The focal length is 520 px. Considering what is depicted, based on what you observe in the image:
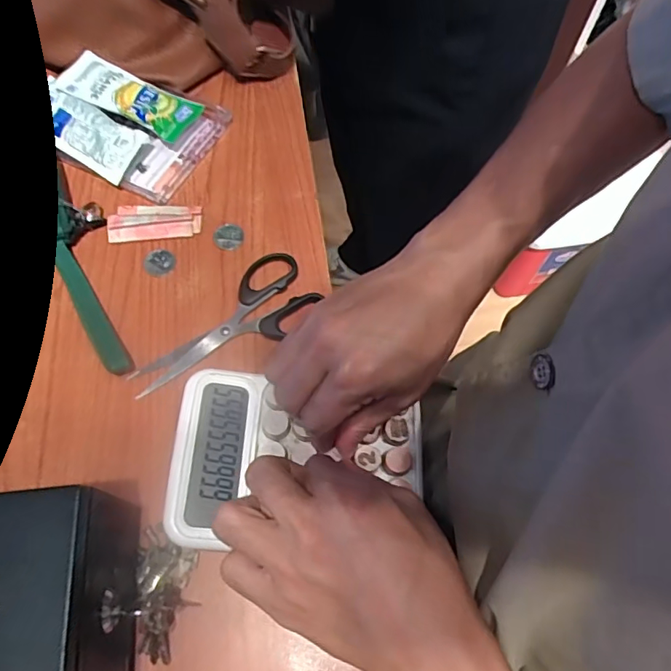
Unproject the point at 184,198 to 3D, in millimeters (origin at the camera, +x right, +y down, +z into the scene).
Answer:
(-126, -115, 436)

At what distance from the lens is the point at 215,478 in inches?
12.55

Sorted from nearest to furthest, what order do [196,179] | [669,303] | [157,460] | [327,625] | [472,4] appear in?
[669,303] → [327,625] → [157,460] → [196,179] → [472,4]

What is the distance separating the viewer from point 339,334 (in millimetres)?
268

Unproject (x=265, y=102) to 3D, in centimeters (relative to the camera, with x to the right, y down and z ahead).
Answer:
(-6.6, -21.7, 48.7)

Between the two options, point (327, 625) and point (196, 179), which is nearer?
point (327, 625)

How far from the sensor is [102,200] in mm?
429

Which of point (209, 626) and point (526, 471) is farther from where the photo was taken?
point (209, 626)

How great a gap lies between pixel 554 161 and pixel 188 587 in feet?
1.080

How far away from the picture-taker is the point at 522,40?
22.38 inches

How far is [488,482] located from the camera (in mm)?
273

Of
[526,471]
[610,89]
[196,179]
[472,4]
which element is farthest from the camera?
[472,4]

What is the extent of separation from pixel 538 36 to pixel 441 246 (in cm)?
44.0

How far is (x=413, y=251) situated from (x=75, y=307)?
10.05 inches

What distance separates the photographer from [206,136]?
46.2 centimetres

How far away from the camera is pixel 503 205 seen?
296 mm

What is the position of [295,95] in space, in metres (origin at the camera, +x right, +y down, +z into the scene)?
(-0.038, -0.224, 0.487)

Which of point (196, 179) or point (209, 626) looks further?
point (196, 179)

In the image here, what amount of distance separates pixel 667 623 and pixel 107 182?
1.497ft

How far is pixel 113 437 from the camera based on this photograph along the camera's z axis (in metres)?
0.349

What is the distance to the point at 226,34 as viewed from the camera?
0.452m

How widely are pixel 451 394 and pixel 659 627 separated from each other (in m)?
0.227

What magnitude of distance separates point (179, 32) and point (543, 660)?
21.09 inches
